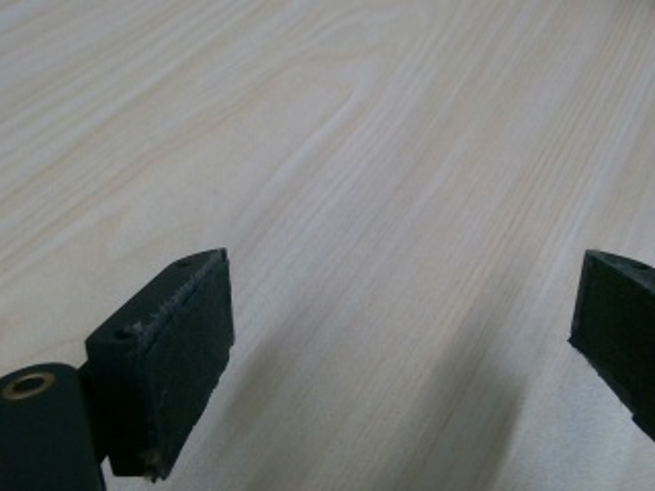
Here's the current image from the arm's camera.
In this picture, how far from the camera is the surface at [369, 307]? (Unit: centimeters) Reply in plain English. Roughly 12.3 centimeters.
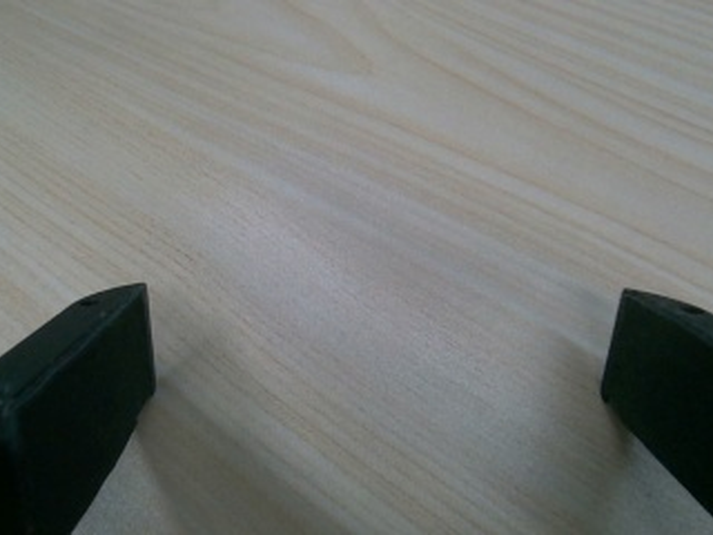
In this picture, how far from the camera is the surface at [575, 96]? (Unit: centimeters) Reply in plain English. Roughly 14.0 centimeters.
